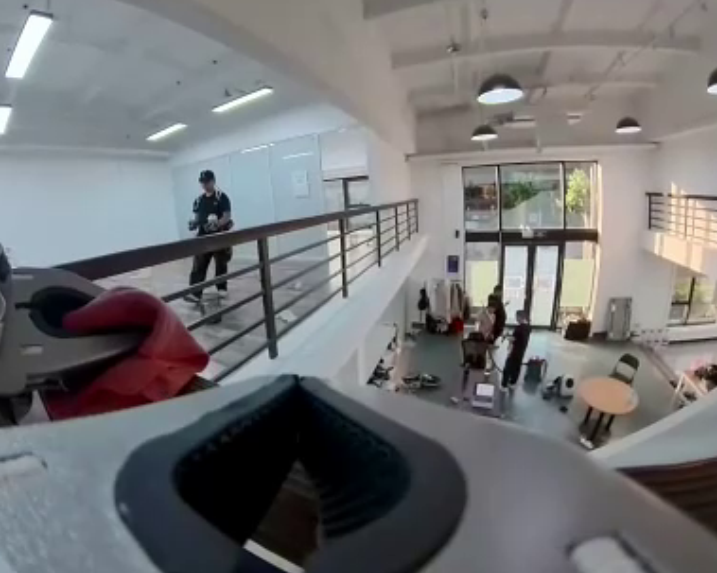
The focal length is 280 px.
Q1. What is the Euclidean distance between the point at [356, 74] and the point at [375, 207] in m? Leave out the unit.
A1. 1.70

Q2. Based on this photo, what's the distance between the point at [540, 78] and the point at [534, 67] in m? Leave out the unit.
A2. 0.31

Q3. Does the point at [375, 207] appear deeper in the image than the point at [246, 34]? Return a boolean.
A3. True

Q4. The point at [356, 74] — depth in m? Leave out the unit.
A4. 2.72

